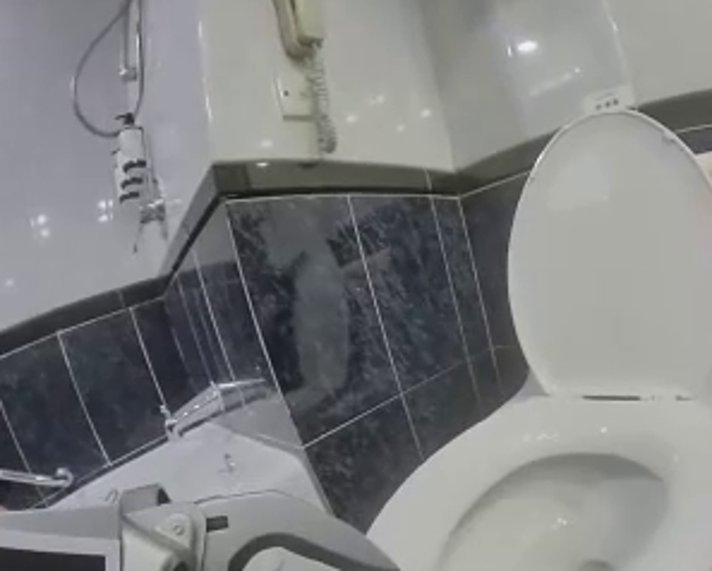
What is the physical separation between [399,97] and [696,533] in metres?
0.95

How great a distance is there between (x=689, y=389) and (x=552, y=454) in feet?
0.69

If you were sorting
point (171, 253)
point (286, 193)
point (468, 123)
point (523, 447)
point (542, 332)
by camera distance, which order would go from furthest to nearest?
point (171, 253), point (468, 123), point (286, 193), point (542, 332), point (523, 447)

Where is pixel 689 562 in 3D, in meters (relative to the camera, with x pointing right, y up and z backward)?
(0.213, -0.179, -0.124)

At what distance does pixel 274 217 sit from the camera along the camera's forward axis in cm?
64.0

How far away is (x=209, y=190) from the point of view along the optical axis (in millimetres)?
617

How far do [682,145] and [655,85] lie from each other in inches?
10.67

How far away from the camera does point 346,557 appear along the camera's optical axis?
162mm

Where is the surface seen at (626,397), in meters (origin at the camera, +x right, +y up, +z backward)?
(0.354, -0.135, -0.375)

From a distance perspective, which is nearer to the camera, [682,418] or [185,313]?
[682,418]

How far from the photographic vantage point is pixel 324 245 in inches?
27.00

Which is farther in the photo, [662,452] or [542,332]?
[542,332]

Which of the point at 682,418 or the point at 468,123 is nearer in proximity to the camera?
the point at 682,418

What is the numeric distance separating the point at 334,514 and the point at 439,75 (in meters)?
1.03

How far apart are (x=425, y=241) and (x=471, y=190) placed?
0.644 ft

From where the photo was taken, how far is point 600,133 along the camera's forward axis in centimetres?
47.4

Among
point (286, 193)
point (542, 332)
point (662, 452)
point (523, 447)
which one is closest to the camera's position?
point (662, 452)

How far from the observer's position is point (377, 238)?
756mm

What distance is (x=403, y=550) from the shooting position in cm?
27.7

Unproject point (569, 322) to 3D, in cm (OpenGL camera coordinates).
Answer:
(31.5, -4.3, -48.6)

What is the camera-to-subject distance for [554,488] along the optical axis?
0.37 metres

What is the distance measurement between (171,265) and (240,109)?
1.615ft

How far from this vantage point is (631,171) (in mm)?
431
